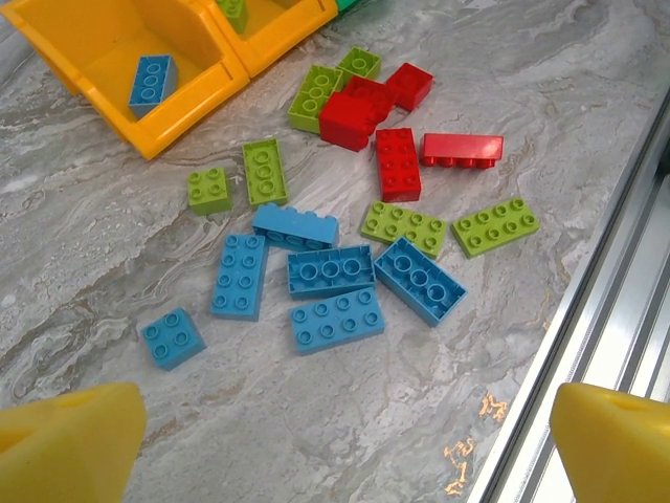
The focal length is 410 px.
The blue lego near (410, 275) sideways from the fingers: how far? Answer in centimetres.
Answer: right 4.8 cm
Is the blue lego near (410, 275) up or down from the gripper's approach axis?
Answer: down
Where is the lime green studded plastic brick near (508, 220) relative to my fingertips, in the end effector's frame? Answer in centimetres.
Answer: right 13.1 cm / down 4.7 cm / forward 24.0 cm
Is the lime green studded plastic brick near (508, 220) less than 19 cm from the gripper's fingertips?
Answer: no
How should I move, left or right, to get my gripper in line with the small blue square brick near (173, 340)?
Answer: left
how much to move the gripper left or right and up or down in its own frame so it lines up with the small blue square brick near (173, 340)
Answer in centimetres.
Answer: left 12.0 cm / down 10.7 cm
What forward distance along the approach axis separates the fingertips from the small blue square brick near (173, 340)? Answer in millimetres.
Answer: roughly 161 mm
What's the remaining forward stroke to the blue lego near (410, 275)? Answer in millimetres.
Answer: roughly 195 mm
